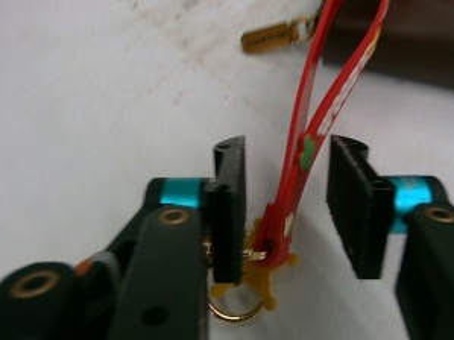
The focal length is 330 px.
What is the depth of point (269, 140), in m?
0.131
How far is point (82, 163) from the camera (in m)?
0.138
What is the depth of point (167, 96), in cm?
14.5
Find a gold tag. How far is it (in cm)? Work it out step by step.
Pixel: (269, 38)
Edge pixels: (241, 44), (290, 33)
Size in the image = sqrt((290 - 241)^2 + (44 - 33)^2) = 50 px
True size ≈ 2.2 cm
Depth = focal length * true size / size in the image = 330 * 2.2 / 50 = 14.5 cm
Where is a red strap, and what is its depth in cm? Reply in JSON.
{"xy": [304, 140], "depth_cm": 9.7}
